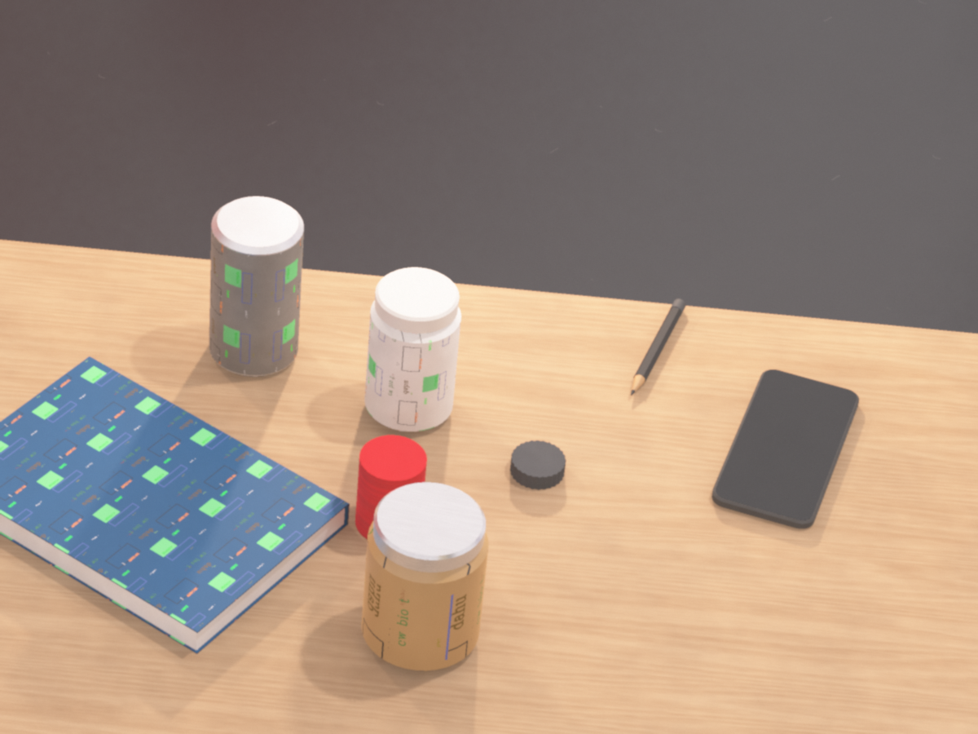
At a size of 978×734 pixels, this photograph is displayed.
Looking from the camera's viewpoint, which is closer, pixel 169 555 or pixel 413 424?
pixel 169 555

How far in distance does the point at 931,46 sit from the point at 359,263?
950 millimetres

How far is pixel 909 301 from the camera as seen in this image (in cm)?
374.4

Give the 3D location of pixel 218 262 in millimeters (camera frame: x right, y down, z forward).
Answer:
(-194, -75, 2159)

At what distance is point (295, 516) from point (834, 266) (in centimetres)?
181.4

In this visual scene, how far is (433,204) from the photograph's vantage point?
12.529 ft

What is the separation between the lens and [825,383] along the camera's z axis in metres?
2.248

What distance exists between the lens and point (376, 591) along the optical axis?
1.972 meters

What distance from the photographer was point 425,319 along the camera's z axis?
211.3cm

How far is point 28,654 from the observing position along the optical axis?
6.527ft

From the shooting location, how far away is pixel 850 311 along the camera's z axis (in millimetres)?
3719

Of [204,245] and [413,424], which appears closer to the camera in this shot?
[413,424]

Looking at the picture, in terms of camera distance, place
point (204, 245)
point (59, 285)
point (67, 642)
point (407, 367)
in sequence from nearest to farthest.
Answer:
point (67, 642), point (407, 367), point (59, 285), point (204, 245)

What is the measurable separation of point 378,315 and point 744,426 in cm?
28.6

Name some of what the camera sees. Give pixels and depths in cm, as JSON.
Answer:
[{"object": "jar", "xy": [412, 350], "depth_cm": 212.6}]

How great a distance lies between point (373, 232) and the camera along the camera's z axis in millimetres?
3765

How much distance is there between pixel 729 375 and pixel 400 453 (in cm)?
30.9

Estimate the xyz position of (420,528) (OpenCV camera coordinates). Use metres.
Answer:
(-0.045, 0.105, 1.954)
